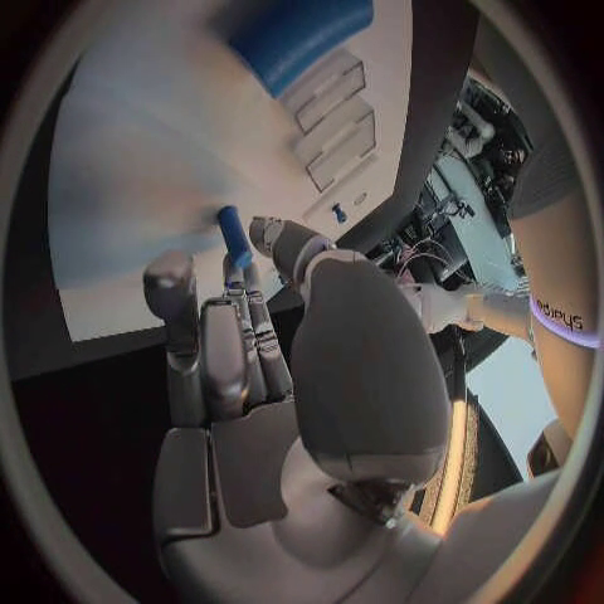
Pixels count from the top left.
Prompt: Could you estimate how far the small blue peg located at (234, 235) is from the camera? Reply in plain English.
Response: The depth of the small blue peg located at (234, 235) is 11.1 centimetres.

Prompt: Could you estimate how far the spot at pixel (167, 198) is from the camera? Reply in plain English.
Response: The depth of the spot at pixel (167, 198) is 8.4 centimetres.

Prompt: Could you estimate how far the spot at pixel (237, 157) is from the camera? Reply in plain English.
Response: The depth of the spot at pixel (237, 157) is 9.5 centimetres.

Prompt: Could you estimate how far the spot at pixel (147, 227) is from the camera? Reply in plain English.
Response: The depth of the spot at pixel (147, 227) is 8.7 centimetres.

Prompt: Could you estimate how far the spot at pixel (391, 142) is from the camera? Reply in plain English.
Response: The depth of the spot at pixel (391, 142) is 15.6 centimetres.

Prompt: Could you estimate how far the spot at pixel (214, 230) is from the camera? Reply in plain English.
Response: The depth of the spot at pixel (214, 230) is 13.4 centimetres.

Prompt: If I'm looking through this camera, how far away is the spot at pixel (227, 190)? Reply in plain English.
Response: The picture puts the spot at pixel (227, 190) at a depth of 11.1 centimetres.

